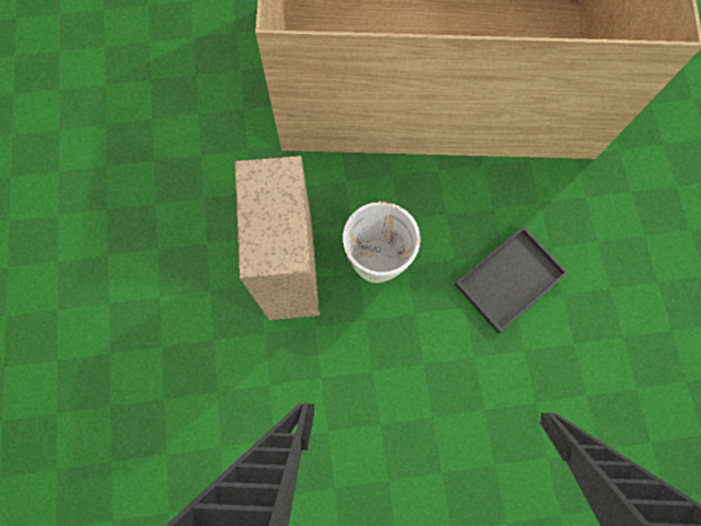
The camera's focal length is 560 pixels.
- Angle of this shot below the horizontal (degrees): 74
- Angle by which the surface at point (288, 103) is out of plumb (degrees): 0
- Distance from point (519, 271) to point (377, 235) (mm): 146
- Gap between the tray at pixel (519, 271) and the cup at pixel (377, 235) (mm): 55
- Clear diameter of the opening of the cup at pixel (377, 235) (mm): 62
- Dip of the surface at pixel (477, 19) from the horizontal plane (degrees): 0
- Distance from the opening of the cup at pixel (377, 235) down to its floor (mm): 68
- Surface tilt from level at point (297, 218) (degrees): 0
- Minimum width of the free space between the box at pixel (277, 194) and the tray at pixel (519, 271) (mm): 135
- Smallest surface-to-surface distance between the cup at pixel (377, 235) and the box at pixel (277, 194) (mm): 28
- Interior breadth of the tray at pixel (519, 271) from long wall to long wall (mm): 57
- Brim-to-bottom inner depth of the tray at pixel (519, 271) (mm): 8
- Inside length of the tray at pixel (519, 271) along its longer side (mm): 86
